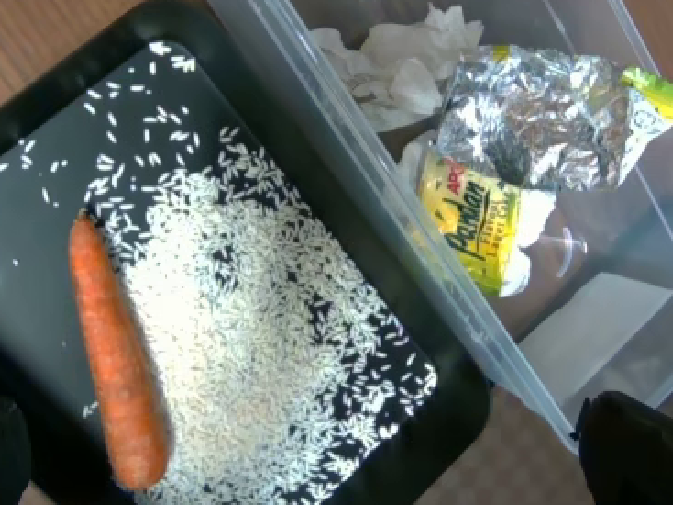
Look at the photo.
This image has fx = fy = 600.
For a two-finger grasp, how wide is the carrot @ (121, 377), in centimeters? Close to 2.5 centimeters.
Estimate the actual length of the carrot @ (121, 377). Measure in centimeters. It comes to about 12.8 centimeters.
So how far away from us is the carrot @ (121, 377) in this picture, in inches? Its depth is about 10.7 inches.
